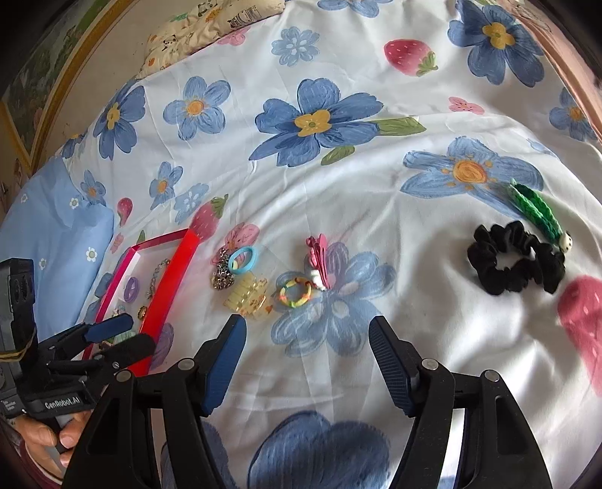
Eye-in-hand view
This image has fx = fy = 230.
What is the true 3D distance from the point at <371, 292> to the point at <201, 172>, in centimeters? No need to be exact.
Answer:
~50 cm
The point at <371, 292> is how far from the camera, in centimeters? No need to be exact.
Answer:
~17 cm
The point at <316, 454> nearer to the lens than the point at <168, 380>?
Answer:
no
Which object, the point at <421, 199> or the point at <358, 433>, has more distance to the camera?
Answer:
the point at <421, 199>
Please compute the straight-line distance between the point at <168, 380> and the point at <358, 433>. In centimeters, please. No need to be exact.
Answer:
~11 cm
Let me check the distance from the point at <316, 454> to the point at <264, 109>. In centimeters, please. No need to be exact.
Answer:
~57 cm
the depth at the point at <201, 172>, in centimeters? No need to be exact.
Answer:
~49 cm
